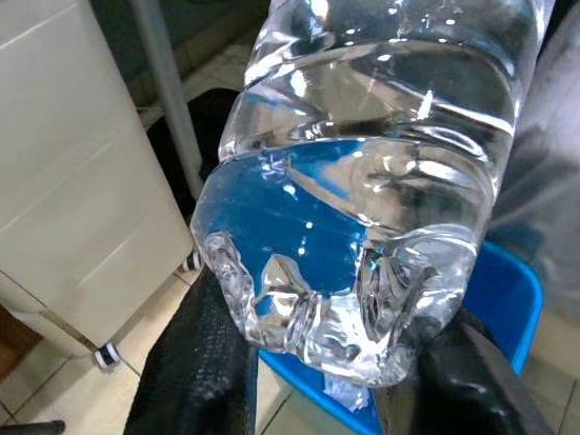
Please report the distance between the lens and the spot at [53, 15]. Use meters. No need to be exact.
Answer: Looks like 0.44 m.
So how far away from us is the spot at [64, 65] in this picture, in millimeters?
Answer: The camera is 473 mm from the spot at [64, 65].
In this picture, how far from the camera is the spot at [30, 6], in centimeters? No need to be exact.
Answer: I'd estimate 42 cm.
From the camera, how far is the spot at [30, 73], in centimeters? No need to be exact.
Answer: 45 cm or so.
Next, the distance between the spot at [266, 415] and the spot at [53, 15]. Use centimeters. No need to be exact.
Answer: Just about 67 cm.
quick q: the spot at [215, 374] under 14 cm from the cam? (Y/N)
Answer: Y
